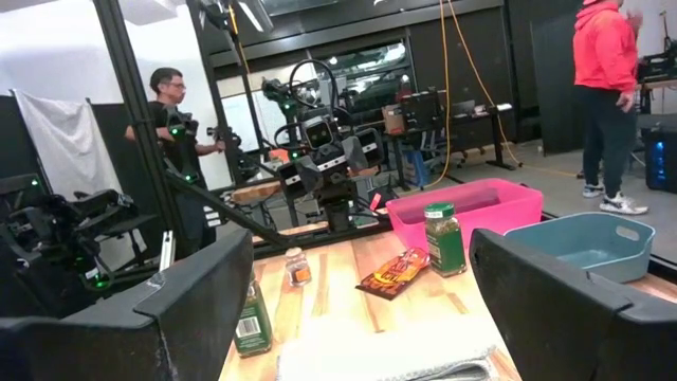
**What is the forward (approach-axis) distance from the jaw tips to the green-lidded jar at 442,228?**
Roughly 35.7 cm ahead of the tips.

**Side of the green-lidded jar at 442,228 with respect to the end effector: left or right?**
Right for the green-lidded jar at 442,228.

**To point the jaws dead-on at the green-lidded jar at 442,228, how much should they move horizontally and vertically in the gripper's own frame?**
Move 14.4 cm right and 17.5 cm down.

